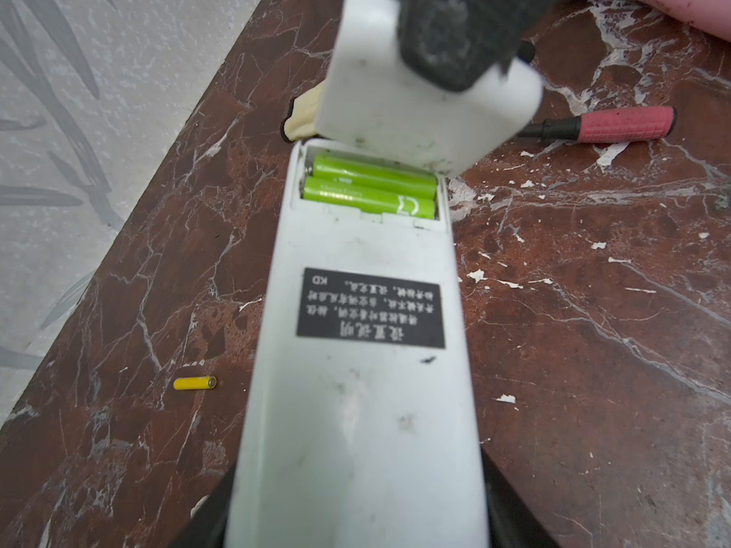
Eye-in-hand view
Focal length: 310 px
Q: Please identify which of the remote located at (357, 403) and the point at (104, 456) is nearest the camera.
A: remote located at (357, 403)
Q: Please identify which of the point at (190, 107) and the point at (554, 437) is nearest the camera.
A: point at (554, 437)
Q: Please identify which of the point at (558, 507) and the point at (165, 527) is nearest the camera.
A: point at (558, 507)
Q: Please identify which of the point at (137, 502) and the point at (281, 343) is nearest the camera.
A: point at (281, 343)
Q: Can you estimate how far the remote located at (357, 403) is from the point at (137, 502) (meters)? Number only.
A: 0.333
